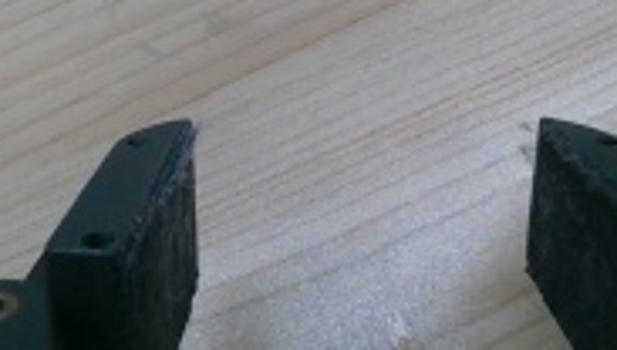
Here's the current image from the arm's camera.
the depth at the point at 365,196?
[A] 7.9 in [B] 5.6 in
[B]
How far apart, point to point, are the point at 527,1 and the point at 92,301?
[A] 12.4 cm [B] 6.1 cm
[A]
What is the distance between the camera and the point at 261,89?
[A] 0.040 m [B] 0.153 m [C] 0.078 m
[B]
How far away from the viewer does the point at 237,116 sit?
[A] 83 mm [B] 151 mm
[B]
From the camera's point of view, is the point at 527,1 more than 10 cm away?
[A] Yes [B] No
[A]
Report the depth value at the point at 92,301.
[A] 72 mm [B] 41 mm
[A]
